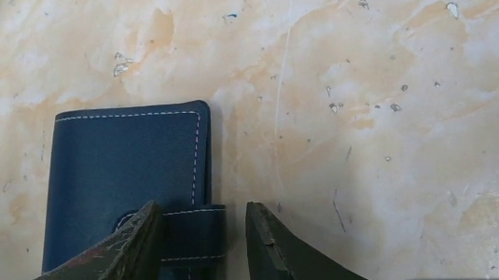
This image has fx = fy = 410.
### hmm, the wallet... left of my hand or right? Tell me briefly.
Left!

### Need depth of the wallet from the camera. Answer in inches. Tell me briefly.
Roughly 6.6 inches.

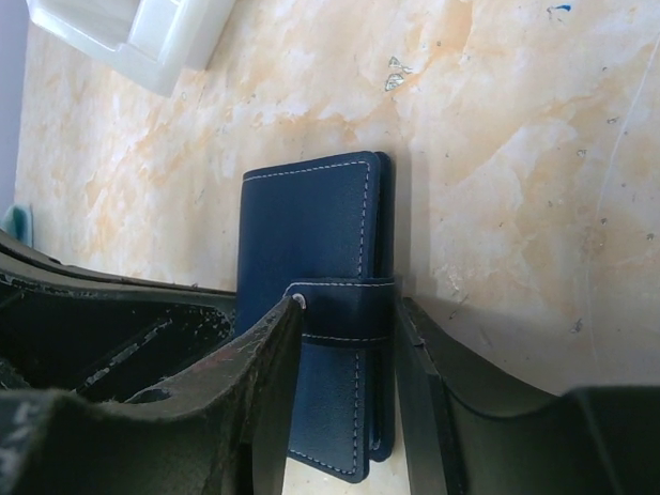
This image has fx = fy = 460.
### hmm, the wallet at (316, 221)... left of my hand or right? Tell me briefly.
Left!

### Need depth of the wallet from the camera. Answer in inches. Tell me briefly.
Roughly 6.3 inches.

